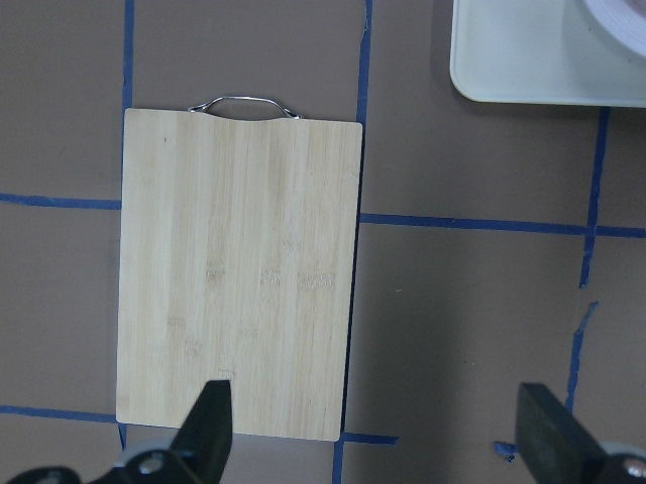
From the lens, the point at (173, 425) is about 0.50 m away.
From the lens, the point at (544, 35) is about 0.45 m away.
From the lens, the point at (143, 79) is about 0.48 m away.
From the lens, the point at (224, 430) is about 0.14 m away.
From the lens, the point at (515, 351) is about 0.49 m away.
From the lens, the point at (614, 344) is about 0.48 m away.
